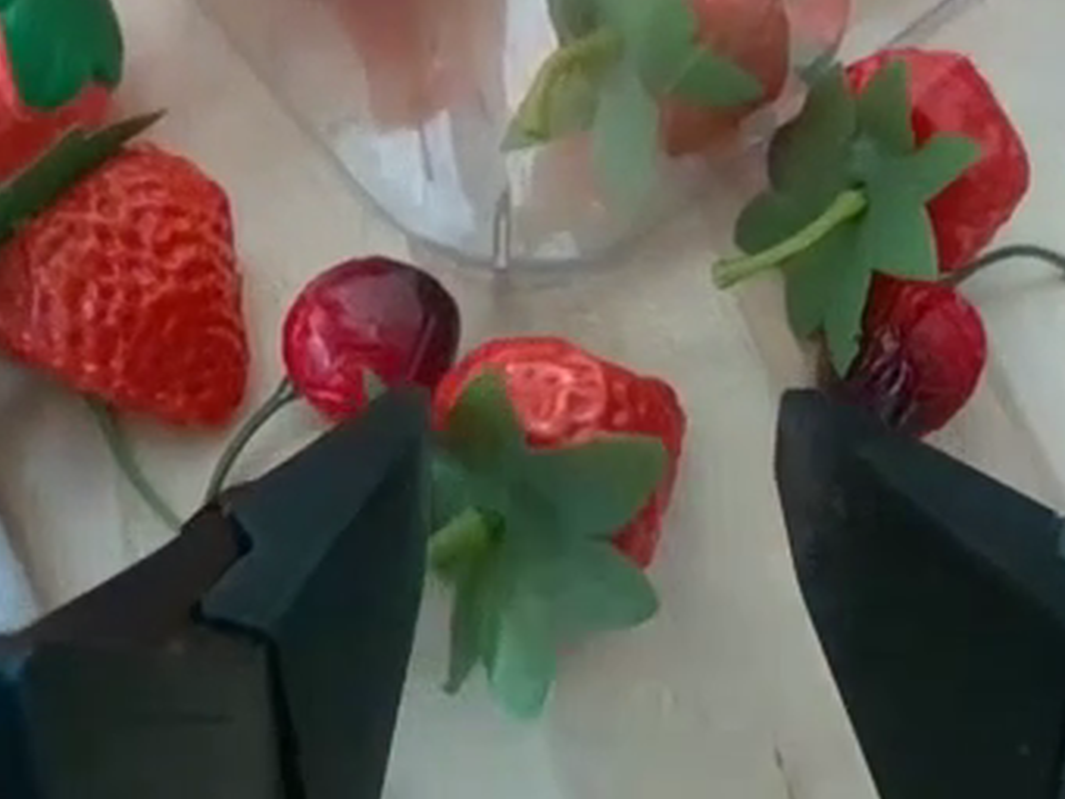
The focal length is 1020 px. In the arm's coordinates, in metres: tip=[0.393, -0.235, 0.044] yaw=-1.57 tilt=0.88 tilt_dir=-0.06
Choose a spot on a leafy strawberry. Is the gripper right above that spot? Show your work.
Leafy strawberry: pixel (563, 432)
Where the gripper would land: (604, 436)
Offset right in the image ≈ -0.004 m
Offset up in the image ≈ 0.000 m
Image right, in the arm's axes = (cos(yaw), sin(yaw)) = (cos(-1.57), sin(-1.57)) = (0.001, -1.000)
Image up, in the arm's axes = (-sin(yaw), cos(yaw)) = (1.000, 0.001)
Move = offset right × image right + offset up × image up = -0.004 × (0.001, -1.000) + 0.000 × (1.000, 0.001) = (0.000, 0.004) m
Target = tip + move = (0.393, -0.235) + (0.000, 0.004) = (0.393, -0.231) m
Distance to move = √(0.000² + 0.004²) = 0.004 m
Lined up (within 0.02 m)? 0.004 < 0.02, so yes
